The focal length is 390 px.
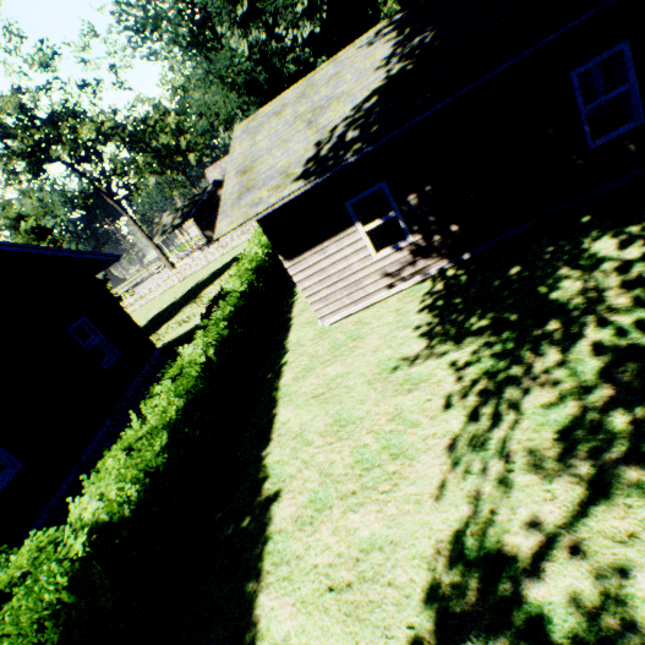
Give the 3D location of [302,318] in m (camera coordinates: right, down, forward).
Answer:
(-0.63, -0.10, 12.38)

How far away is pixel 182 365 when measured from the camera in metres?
9.42

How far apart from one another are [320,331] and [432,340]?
155 inches

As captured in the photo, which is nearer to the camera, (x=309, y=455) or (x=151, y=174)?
(x=309, y=455)

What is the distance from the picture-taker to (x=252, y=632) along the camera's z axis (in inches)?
179

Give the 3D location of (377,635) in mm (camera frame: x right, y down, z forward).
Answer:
(547, 3126, 3844)

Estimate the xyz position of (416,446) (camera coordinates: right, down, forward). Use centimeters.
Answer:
(135, 179, 562)

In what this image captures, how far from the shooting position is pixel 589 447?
170 inches

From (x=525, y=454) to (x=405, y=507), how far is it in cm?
158

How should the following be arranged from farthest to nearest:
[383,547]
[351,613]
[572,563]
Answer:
[383,547] → [351,613] → [572,563]

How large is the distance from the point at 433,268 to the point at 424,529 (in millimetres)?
6695

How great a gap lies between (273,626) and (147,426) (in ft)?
12.8

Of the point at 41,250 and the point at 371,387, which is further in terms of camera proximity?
the point at 41,250

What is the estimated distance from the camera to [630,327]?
5.40 meters

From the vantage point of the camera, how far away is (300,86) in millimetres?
12372

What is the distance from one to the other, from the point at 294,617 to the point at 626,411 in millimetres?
4444

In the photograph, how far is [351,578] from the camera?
4474 millimetres

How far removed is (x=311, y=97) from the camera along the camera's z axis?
1110cm

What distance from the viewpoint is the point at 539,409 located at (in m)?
5.06

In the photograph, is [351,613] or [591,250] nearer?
[351,613]

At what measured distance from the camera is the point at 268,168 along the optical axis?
9.49 metres

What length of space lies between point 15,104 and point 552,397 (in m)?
37.5

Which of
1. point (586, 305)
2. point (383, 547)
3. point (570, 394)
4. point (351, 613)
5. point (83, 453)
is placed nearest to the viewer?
point (351, 613)
